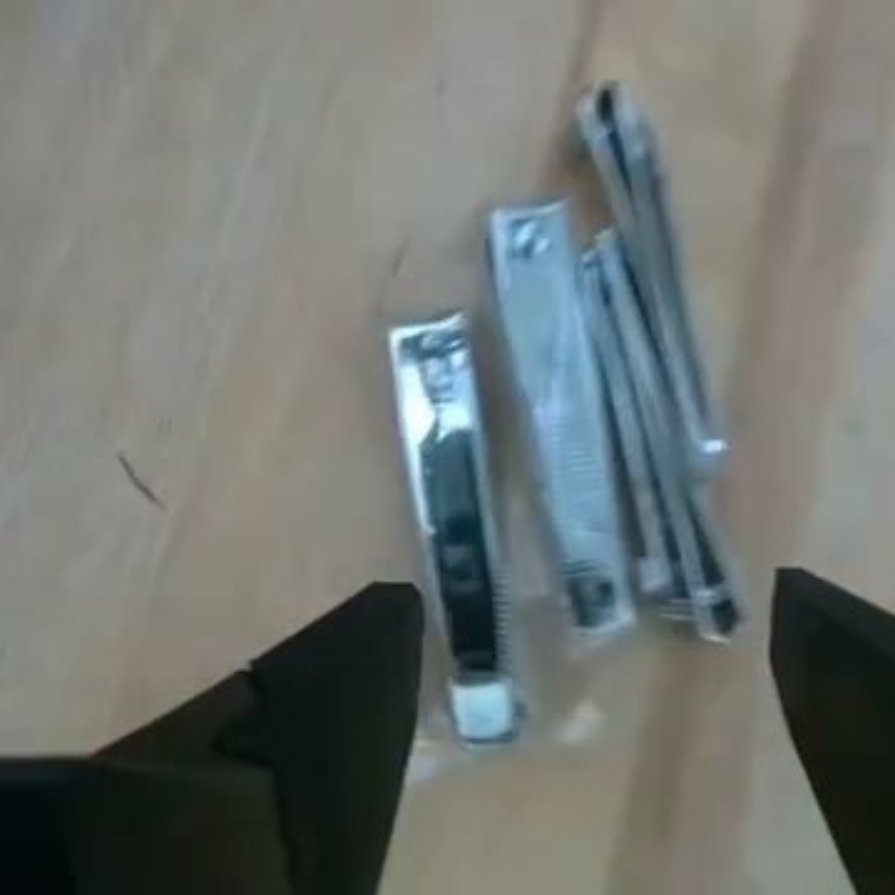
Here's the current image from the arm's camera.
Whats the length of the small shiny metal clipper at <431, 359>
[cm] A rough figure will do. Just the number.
8

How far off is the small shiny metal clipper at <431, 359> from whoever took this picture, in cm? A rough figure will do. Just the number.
15

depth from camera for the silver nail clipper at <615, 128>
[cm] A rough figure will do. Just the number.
16

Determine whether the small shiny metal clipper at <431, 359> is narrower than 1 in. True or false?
True

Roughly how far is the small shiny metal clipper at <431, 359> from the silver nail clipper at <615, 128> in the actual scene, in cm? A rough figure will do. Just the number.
6

